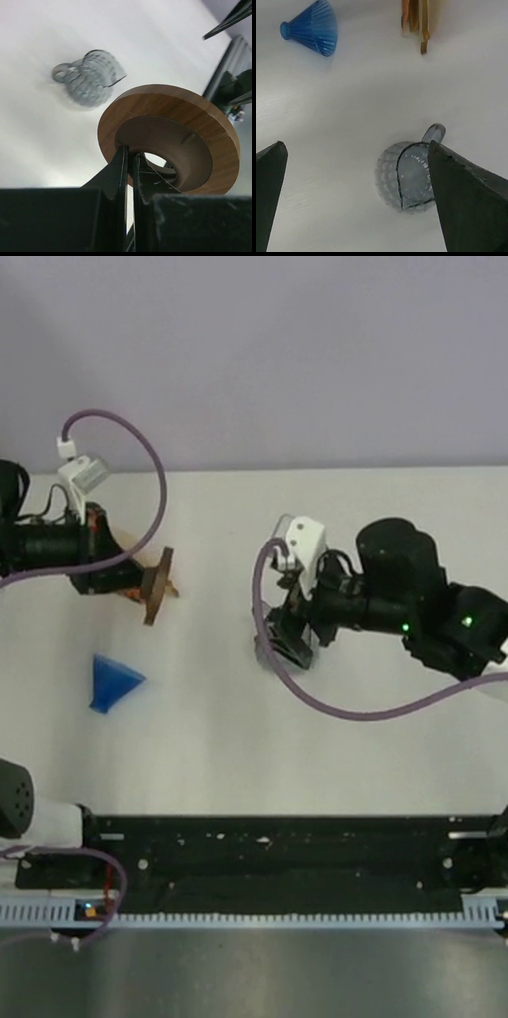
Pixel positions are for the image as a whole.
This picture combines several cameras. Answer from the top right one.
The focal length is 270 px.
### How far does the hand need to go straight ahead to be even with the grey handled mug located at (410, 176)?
About 8.0 cm, forward only.

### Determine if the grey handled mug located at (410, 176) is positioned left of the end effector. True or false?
False.

